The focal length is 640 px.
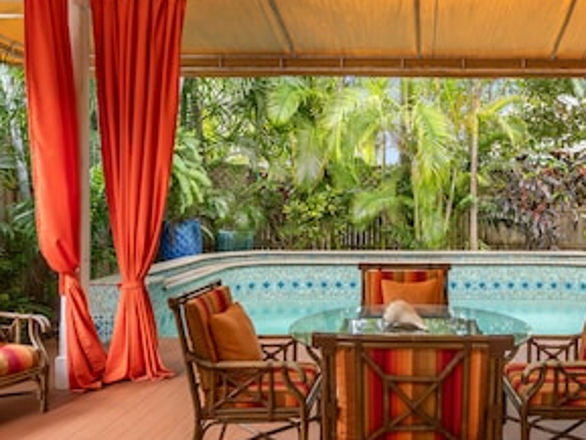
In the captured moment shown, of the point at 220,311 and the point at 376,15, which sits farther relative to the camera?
the point at 376,15

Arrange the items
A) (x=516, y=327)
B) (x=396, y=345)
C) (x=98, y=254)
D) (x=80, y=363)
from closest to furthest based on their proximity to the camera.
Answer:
(x=396, y=345) < (x=516, y=327) < (x=80, y=363) < (x=98, y=254)

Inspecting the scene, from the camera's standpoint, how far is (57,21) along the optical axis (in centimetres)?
471

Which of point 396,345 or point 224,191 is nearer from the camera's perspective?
point 396,345

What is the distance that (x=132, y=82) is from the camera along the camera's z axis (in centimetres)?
488

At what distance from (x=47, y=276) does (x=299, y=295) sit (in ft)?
9.96

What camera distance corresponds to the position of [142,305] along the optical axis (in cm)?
499

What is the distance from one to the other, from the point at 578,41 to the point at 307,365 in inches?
171

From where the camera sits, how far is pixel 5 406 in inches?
181

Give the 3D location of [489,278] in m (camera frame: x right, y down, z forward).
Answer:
(2.58, 0.77, 8.11)

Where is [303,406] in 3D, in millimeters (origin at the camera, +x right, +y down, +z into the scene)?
(64, 837, 2966)

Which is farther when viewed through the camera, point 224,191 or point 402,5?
point 224,191

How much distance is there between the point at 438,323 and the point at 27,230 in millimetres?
4352

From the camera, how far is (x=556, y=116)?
1026 cm

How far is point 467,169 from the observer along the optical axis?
378 inches

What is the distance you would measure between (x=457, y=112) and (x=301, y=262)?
3128 millimetres

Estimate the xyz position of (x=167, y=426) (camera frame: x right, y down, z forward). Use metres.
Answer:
(-0.70, 1.21, 4.04)

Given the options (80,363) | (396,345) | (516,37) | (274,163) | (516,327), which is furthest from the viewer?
(274,163)

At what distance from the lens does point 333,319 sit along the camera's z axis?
3.39 meters

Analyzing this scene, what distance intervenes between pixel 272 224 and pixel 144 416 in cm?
626

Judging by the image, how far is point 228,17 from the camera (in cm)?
590

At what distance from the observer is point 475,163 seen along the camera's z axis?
29.0ft

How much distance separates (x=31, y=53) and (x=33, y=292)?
2975 mm
